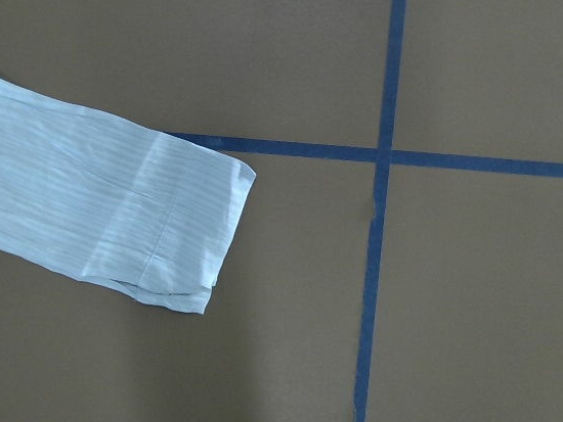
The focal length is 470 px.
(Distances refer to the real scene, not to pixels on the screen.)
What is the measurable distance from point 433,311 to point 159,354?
0.203 m

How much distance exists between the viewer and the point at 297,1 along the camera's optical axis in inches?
13.22

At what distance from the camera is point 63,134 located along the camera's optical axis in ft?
1.118

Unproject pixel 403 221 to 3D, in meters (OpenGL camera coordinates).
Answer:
(0.087, -0.007, -0.340)

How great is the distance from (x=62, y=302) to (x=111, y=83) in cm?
16.5

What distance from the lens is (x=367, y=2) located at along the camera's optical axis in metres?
0.335

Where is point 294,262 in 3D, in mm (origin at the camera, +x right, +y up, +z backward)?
(9, -37, -342)

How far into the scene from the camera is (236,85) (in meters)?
0.339

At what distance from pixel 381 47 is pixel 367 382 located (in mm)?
241

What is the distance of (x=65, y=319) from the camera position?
34.7 cm

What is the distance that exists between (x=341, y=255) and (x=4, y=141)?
258mm

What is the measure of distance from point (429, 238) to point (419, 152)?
62 millimetres

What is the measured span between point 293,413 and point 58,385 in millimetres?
176

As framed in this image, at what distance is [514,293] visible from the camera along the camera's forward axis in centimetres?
34.0

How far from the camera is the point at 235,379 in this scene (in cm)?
34.6

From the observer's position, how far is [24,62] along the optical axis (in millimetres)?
342

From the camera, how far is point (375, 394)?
34.4 cm

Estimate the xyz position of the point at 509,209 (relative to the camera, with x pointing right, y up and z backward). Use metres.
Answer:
(0.162, 0.001, -0.338)
